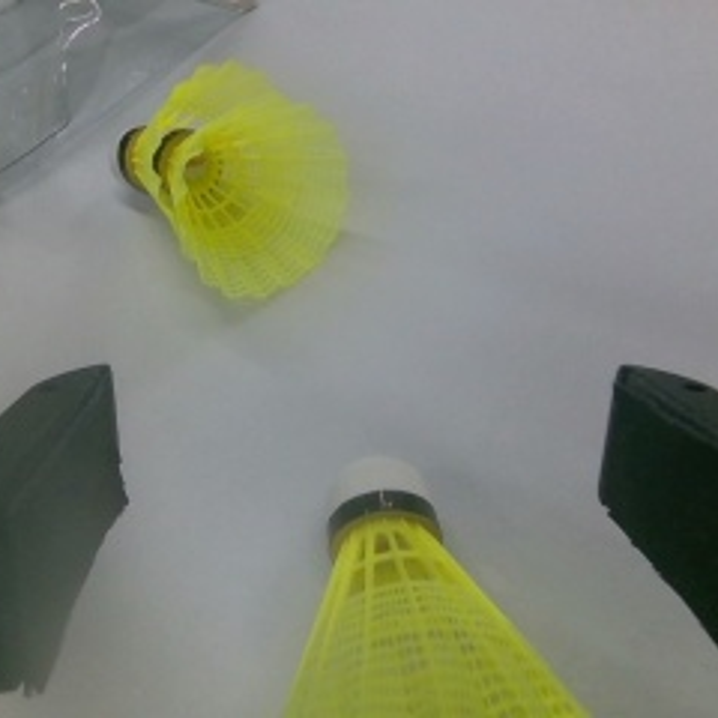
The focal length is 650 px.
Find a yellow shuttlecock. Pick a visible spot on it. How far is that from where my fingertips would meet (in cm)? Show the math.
Where the fingertips would meet: pixel (352, 396), depth ≈ 11.2 cm
Yellow shuttlecock: pixel (234, 157), depth ≈ 24.5 cm
Forward = object depth − fingertip depth = 24.5 − 11.2 = 13.3 cm
Right of the fingertips ≈ -3.4 cm
Down from the fingertips ≈ -8.2 cm
Straight-line distance = √(forward² + right² + down²) = √(13.3² + (-3.4)² + (-8.2)²) = 16.0 cm
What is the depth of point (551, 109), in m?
0.25
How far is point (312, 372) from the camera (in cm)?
20.6
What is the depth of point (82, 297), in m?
0.25
